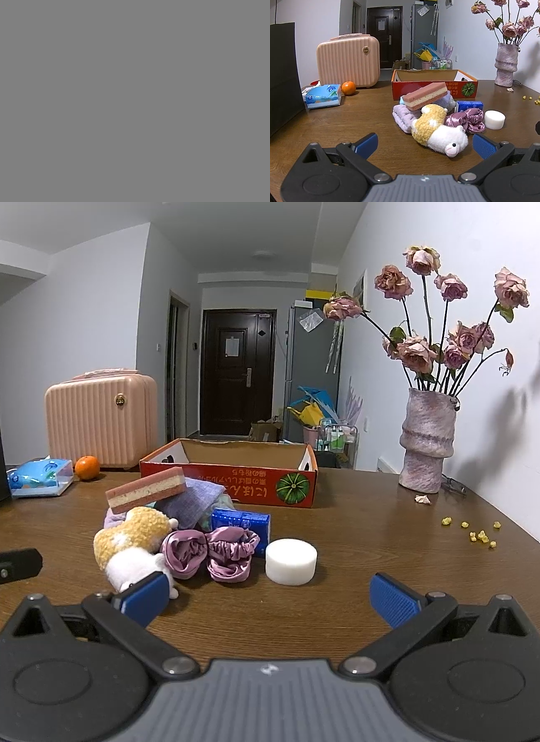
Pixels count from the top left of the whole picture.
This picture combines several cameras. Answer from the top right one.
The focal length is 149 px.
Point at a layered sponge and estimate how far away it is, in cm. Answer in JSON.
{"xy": [425, 95], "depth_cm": 34.2}
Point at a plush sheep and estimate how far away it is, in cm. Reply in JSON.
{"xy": [440, 133], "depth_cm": 27.9}
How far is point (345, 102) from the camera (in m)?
0.506
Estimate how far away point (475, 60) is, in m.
1.537
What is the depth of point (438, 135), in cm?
27.8
